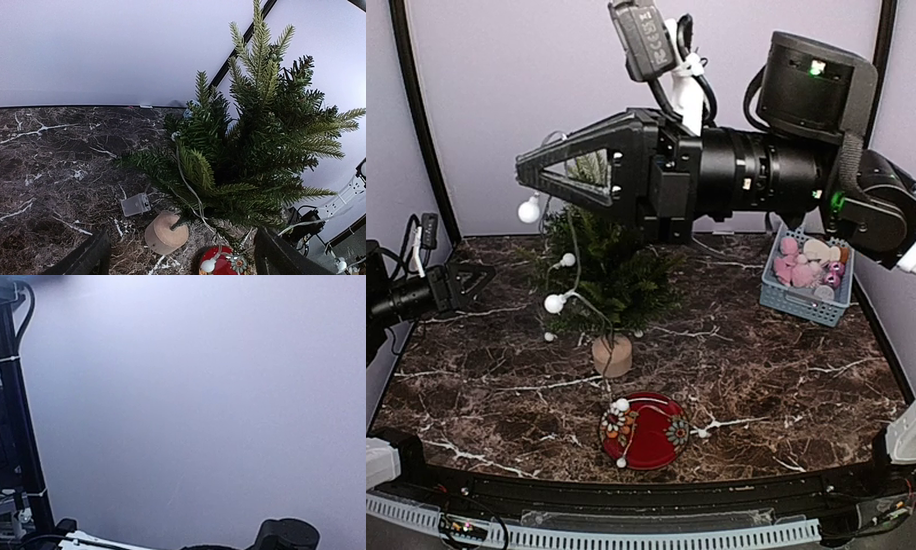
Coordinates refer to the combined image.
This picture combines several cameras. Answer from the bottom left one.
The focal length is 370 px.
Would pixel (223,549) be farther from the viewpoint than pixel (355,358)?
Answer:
No.
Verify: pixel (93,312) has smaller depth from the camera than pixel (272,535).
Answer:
No.
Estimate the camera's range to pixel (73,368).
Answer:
Roughly 599mm.
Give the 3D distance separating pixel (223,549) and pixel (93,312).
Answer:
Roughly 410mm.
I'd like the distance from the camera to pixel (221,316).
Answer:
Roughly 574mm.
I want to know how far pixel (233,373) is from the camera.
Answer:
Roughly 595mm.
